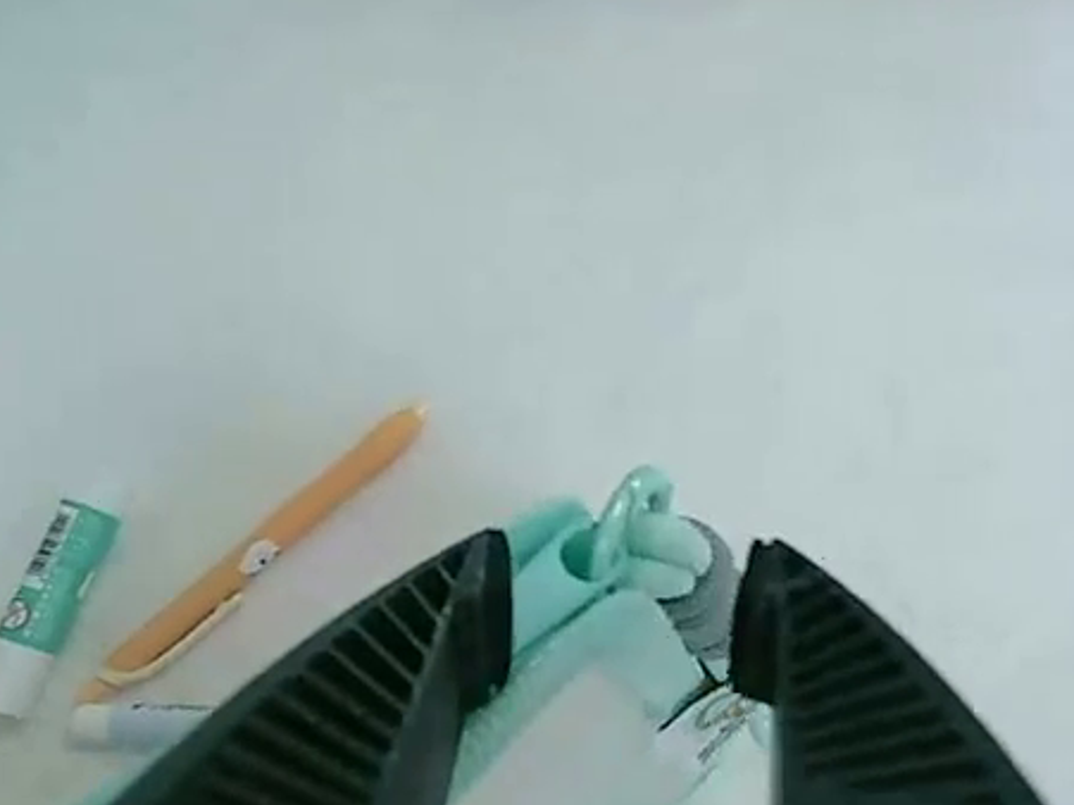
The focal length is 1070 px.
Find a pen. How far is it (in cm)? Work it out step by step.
Position in the image: (191, 615)
Opposite edges: (91, 702), (425, 411)
Span in the image = √((425 - 91)² + (702 - 411)²) = 443 px
Actual span ≈ 14.0 cm
Distance from the camera = focal length × actual span / span in the image = 1070 × 14.0 / 443 = 33.8 cm
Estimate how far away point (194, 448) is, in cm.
37.3
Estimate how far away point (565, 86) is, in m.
0.416
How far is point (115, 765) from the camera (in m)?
0.335
